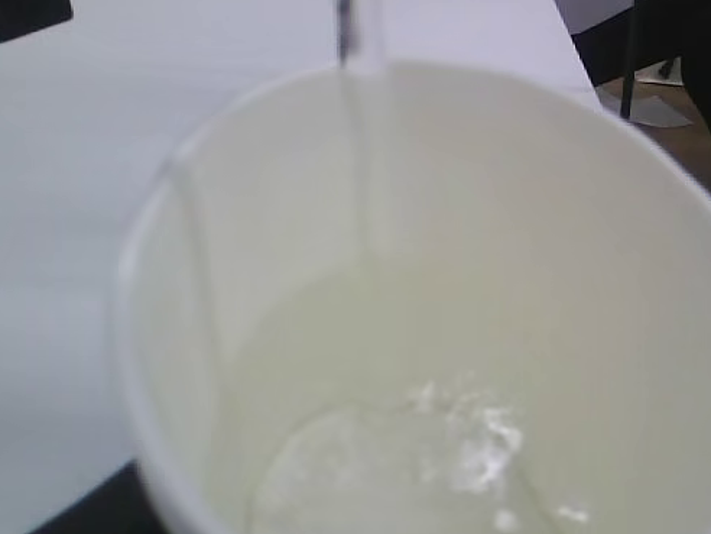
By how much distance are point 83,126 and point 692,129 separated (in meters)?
1.738

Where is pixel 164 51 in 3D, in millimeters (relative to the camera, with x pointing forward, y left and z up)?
(416, 110, 124)

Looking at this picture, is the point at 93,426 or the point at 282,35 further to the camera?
the point at 282,35

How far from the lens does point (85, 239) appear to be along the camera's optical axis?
287 millimetres

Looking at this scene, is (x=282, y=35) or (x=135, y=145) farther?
(x=282, y=35)

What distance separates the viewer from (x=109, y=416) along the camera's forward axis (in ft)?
0.731

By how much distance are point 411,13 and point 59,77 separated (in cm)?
21.6

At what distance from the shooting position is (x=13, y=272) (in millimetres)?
271

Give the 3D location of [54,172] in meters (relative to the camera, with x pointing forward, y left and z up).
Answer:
(0.320, 0.131, 0.041)

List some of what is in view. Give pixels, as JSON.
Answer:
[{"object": "paper cup", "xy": [627, 294]}]

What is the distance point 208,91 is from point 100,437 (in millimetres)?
217

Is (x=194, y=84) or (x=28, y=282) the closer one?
(x=28, y=282)

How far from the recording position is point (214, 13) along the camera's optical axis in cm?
46.0

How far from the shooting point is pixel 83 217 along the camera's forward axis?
0.297 m

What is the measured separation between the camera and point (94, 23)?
440 millimetres

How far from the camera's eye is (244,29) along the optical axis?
442 mm

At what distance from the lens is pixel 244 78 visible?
15.50 inches

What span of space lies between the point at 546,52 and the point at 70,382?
321 millimetres
